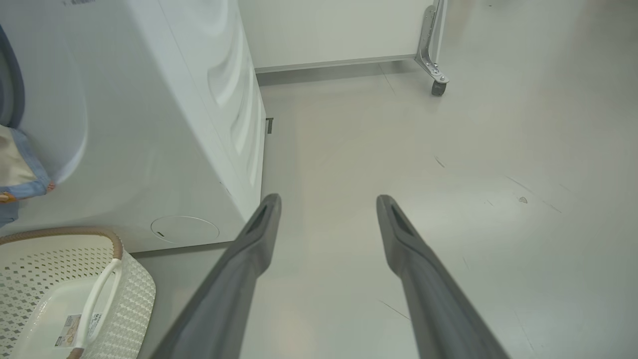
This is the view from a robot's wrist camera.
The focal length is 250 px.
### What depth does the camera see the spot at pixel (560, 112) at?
29.9 inches

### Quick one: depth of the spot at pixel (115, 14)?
7.2 inches

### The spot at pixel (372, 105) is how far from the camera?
32.6 inches

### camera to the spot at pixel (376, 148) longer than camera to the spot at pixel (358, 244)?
yes

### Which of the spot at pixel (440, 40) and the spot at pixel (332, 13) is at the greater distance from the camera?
the spot at pixel (440, 40)

